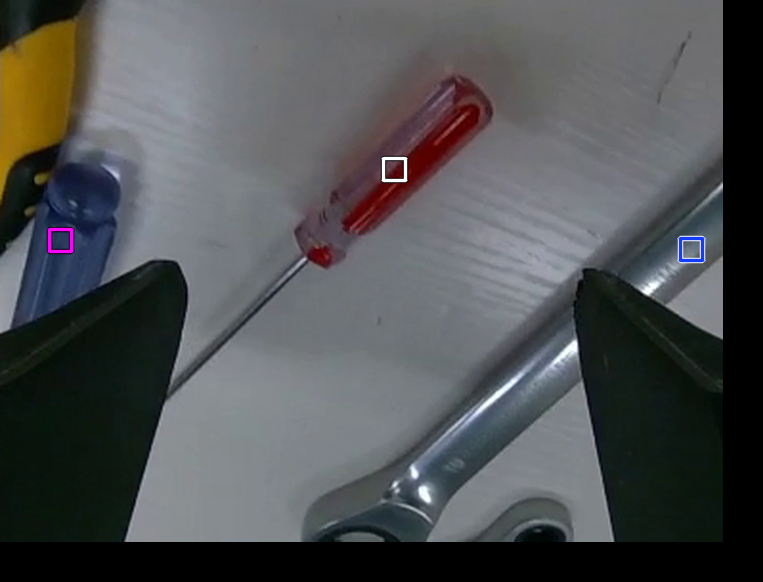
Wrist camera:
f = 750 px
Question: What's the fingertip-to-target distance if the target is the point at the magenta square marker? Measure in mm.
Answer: Approx. 71mm

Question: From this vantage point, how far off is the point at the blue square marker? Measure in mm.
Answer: Approx. 183mm

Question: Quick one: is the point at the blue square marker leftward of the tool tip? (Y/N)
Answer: N

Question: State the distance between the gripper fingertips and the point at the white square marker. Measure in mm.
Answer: Approx. 27mm

